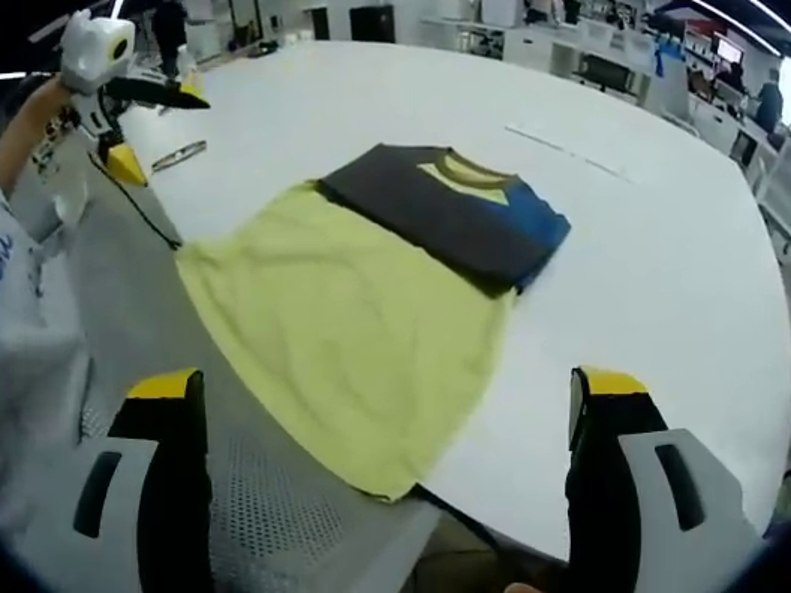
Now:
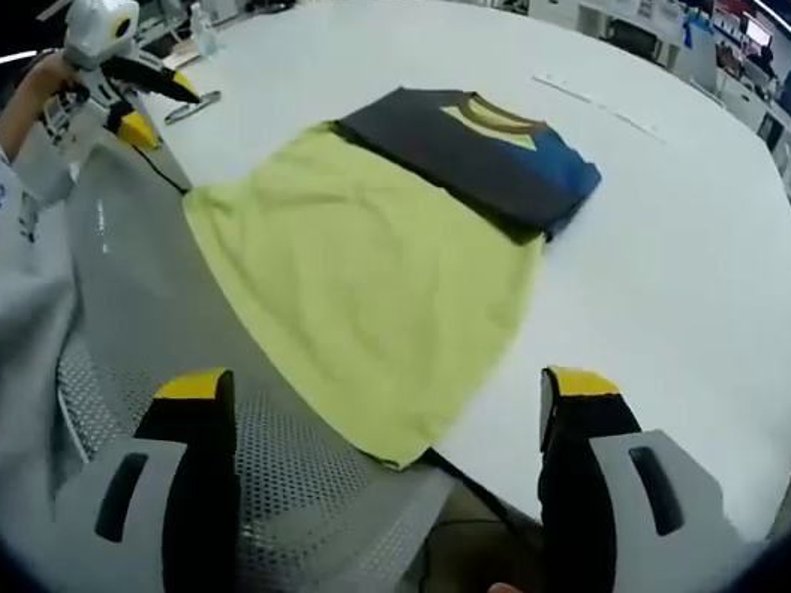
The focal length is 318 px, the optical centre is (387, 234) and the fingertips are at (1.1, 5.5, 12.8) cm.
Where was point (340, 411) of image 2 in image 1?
[331, 453]
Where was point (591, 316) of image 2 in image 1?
[561, 361]
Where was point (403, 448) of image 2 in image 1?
[394, 482]
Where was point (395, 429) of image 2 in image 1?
[384, 467]
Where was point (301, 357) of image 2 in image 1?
[293, 406]
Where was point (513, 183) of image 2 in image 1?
[486, 239]
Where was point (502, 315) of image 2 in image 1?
[477, 364]
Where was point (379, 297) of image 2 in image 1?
[363, 351]
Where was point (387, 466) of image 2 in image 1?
[378, 500]
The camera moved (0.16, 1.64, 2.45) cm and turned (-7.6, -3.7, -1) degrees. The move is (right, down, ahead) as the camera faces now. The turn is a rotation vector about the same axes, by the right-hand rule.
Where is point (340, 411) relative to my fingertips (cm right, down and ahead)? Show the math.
In image 1: (331, 453)
Lens distortion: too large to triangulate
Depth by eye ≈ 19.0 cm
Right of the camera ≈ -3.1 cm
Down from the camera ≈ 12.0 cm
Offset = (right, down, depth) − fingertips = (-3.1, 12.0, 19.0) − (1.1, 5.5, 12.8) = (-4.2, 6.5, 6.2) cm
Between the fingers? no
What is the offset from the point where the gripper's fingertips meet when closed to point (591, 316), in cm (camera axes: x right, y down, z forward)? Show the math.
In image 1: (561, 361)
Lens distortion: too large to triangulate
Depth by eye ≈ 22.2 cm
Right of the camera ≈ 17.3 cm
Down from the camera ≈ 6.9 cm
Offset = (right, down, depth) − fingertips = (17.3, 6.9, 22.2) − (1.1, 5.5, 12.8) = (16.2, 1.4, 9.4) cm
Between the fingers? no
